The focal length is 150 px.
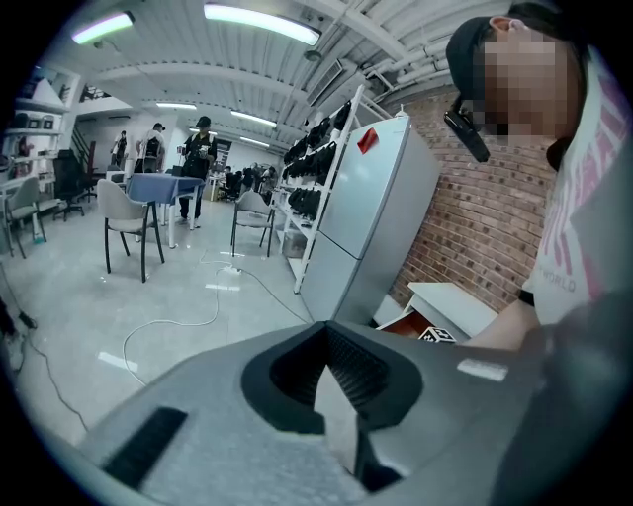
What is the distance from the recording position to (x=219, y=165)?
14.072ft

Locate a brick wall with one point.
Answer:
(484, 217)

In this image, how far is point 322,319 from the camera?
3.464ft

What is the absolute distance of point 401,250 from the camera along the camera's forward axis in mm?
1004

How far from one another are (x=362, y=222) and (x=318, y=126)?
4.690 feet

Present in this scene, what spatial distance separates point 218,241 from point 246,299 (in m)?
1.237

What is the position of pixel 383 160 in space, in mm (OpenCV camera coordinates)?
(344, -489, 716)

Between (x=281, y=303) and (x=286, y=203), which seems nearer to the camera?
(x=281, y=303)

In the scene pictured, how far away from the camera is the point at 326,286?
1.054 meters

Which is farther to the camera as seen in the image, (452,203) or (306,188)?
(306,188)

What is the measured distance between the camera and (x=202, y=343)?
0.670 m

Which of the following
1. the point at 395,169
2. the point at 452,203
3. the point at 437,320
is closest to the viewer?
the point at 437,320

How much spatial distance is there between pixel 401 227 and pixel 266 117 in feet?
15.753

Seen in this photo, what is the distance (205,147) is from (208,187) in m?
3.066

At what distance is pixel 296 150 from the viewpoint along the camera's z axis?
2.385m

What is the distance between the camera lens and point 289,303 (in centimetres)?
129.0

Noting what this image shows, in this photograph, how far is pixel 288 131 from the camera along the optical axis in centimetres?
377.6

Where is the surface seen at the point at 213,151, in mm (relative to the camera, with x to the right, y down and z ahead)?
(-1674, -1529, 1785)
